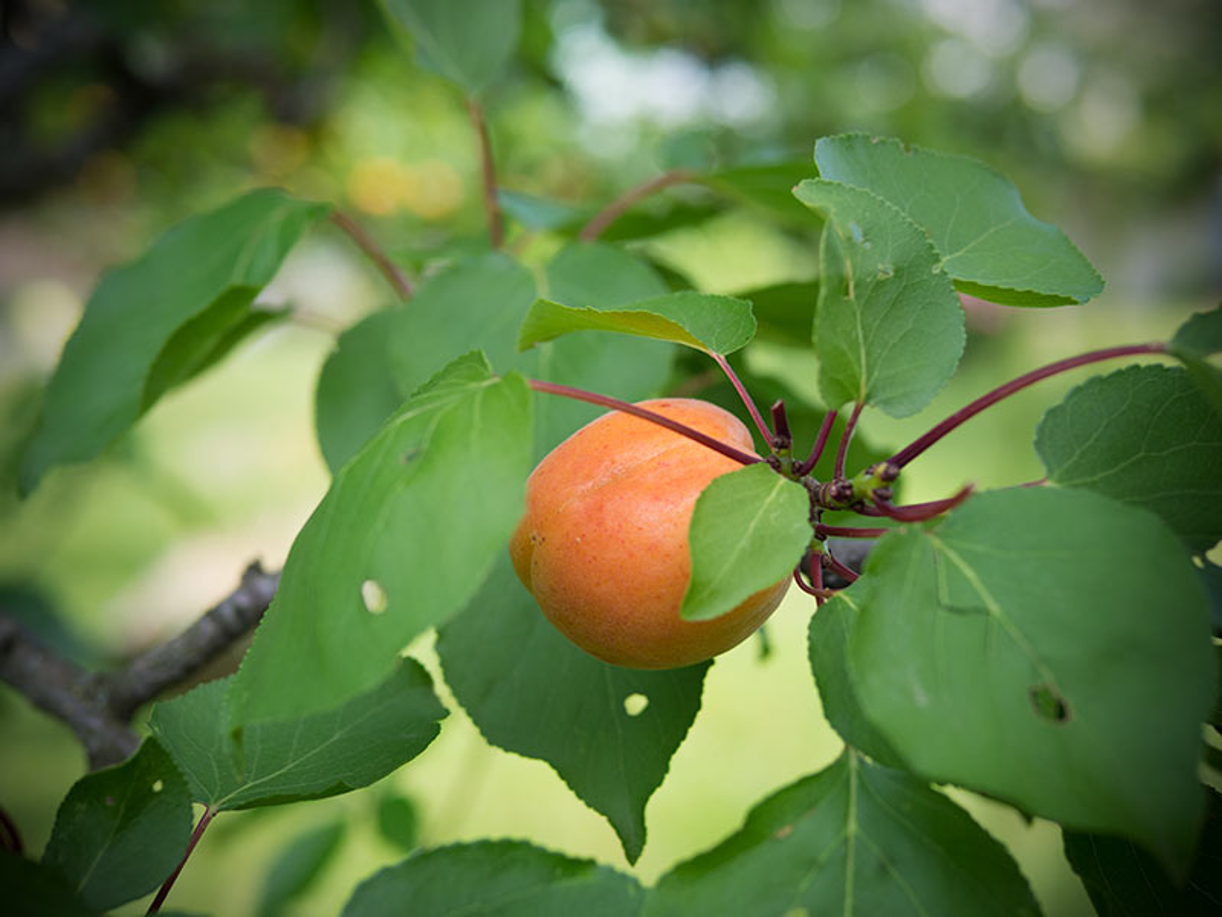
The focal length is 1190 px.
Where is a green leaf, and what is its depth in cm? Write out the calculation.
Position in the image: (1044, 662)
Endpoints: (879, 543), (1199, 787)
Span in the image = √((1199 - 879)² + (787 - 543)²) = 402 px
True span ≈ 5.7 cm
Depth = focal length · true span / span in the image = 1190 · 5.7 / 402 = 16.9 cm
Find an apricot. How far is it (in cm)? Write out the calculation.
Position in the image: (631, 538)
Endpoints: (631, 667), (640, 404)
Span in the image = √((640 - 631)² + (667 - 404)²) = 263 px
True span ≈ 4.6 cm
Depth = focal length · true span / span in the image = 1190 · 4.6 / 263 = 20.8 cm
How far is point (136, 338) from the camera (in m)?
0.292
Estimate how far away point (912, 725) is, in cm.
16.9
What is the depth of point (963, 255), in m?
0.221
